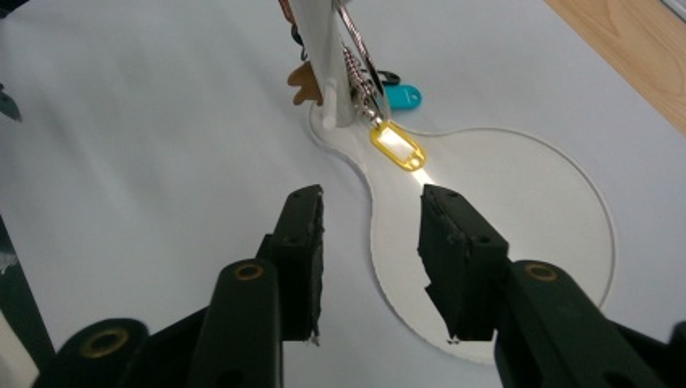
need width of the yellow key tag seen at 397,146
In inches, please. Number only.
0.9
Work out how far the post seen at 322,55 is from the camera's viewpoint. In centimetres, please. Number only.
19.0
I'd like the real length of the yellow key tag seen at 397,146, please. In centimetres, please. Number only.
4.9
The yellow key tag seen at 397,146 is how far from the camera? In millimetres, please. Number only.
280
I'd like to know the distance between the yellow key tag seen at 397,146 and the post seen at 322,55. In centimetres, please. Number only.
11.1
